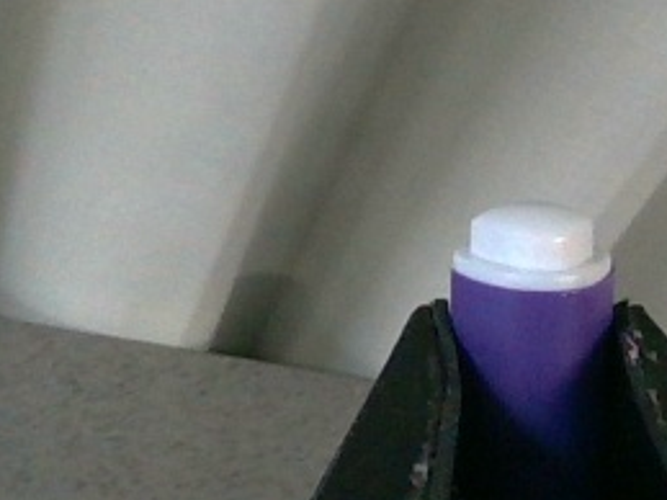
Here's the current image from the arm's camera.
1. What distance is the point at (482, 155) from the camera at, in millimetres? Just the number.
380
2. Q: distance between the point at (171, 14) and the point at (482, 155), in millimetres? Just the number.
132
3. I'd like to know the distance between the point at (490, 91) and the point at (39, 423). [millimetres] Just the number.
200
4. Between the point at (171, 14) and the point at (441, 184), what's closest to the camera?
point at (171, 14)
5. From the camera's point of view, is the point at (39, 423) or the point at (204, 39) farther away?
point at (39, 423)
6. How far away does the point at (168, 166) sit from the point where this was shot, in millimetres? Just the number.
351
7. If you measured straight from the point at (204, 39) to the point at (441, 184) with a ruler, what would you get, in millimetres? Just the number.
126
